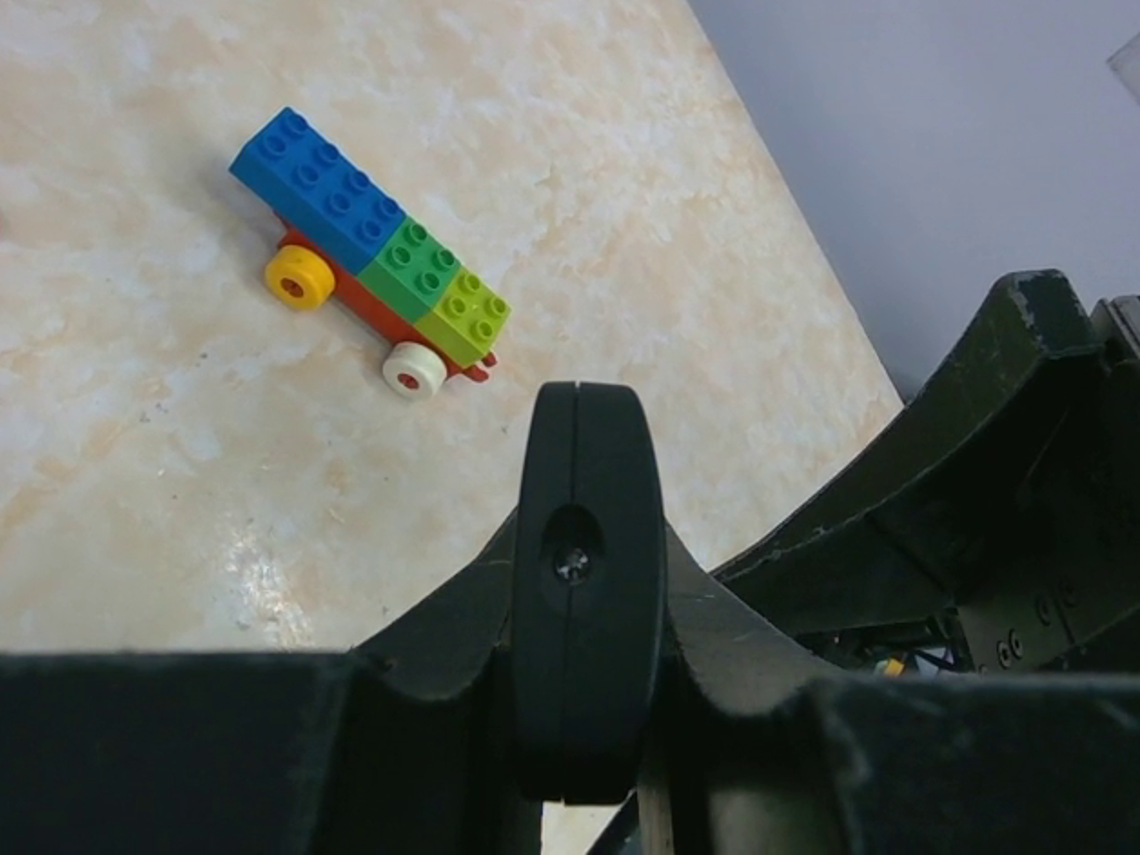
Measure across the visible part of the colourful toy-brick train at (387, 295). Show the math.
Actual size ~ 14.0 cm
Opposite edges: (237, 159), (482, 381)
Apparent size = sqrt((482 - 237)**2 + (381 - 159)**2) = 331 px
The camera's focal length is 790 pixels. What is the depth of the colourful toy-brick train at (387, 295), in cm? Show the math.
Distance = focal length * actual size / apparent size = 790 * 14.0 / 331 = 33.4 cm
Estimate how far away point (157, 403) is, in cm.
29.8
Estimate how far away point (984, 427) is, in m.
0.139
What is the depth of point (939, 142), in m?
0.673
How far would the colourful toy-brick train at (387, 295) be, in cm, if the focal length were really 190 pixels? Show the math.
Distance = focal length * actual size / apparent size = 190 * 14.0 / 331 = 8.0 cm
